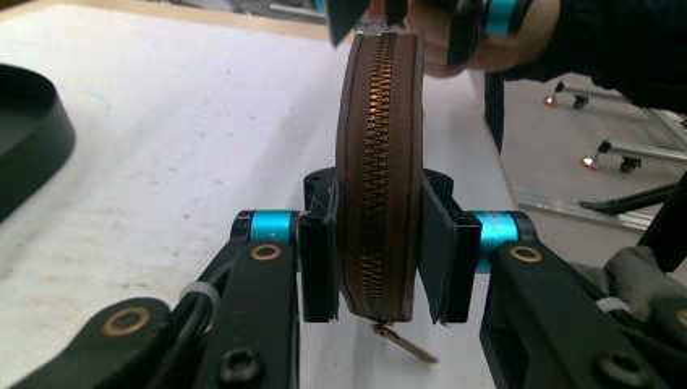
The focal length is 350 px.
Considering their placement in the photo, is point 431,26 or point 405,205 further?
point 431,26

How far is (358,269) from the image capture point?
3.90 inches

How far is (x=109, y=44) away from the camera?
0.360 metres

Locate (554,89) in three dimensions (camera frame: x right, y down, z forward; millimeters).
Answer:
(1309, -634, 2143)

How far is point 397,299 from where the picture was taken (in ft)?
0.331

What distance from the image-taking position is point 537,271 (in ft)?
0.217

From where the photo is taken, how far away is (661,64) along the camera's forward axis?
27.5 centimetres

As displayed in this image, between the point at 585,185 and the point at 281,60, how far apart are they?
5.063ft

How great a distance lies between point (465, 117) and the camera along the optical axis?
1.061 ft

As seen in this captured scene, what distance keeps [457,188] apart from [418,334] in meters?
0.116

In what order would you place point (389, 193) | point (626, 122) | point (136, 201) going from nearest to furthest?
point (389, 193) → point (136, 201) → point (626, 122)

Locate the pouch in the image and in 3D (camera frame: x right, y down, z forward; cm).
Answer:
(378, 162), at (0.9, -0.8, 9.2)

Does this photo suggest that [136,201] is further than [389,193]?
Yes

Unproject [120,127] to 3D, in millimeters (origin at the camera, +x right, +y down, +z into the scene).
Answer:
(-162, -48, 254)

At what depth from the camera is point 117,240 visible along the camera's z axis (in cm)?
18.1

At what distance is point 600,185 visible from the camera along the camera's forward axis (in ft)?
4.827

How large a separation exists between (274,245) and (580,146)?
201.7cm

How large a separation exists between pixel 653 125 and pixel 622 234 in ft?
3.755
